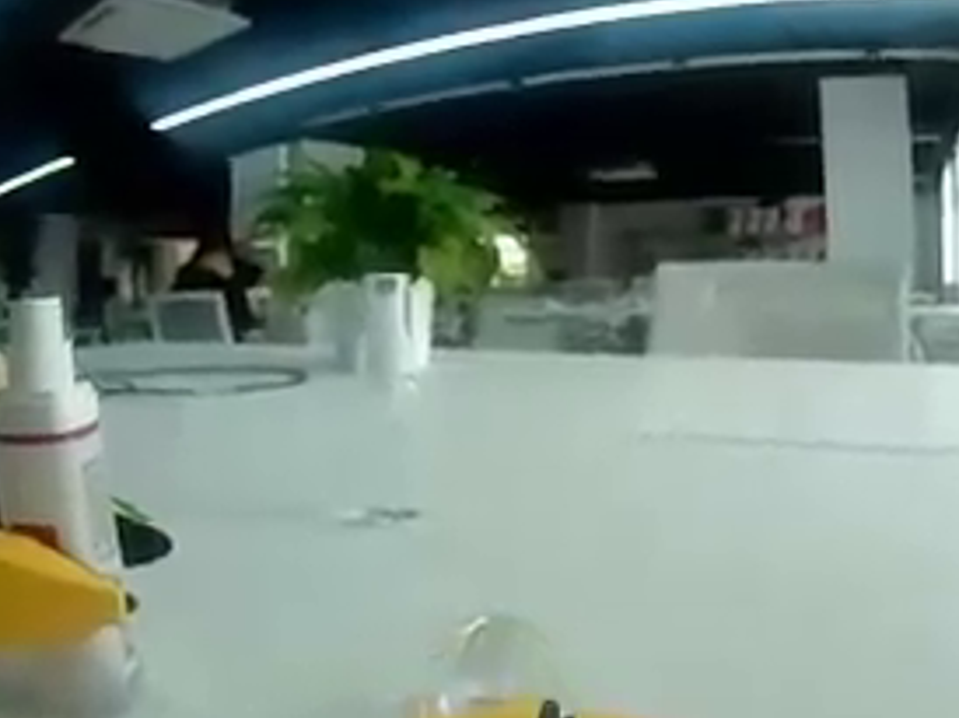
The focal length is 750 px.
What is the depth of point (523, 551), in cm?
31.1
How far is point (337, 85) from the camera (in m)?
4.518
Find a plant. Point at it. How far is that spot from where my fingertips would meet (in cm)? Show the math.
Where the fingertips would meet: pixel (638, 656), depth ≈ 12.8 cm
Plant: pixel (386, 208), depth ≈ 92.6 cm
Forward = object depth - fingertip depth = 92.6 - 12.8 = 79.8 cm
Right of the fingertips ≈ -25.5 cm
Down from the fingertips ≈ -24.1 cm
Straight-line distance = √(forward² + right² + down²) = √(79.8² + (-25.5)² + (-24.1)²) = 87.2 cm
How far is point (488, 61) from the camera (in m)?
4.537
